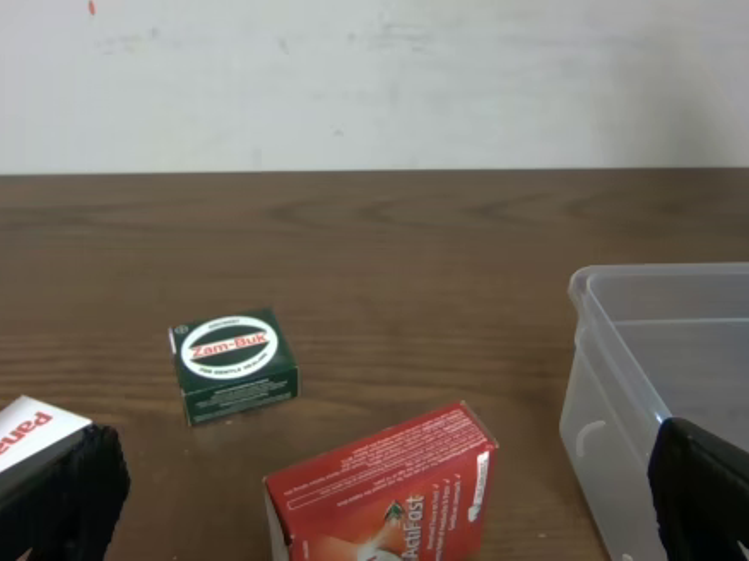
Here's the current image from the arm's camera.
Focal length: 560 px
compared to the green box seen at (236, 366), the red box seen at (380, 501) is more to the right in this shot.
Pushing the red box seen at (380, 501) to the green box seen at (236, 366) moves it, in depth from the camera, farther
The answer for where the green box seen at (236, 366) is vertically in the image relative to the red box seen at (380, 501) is up.
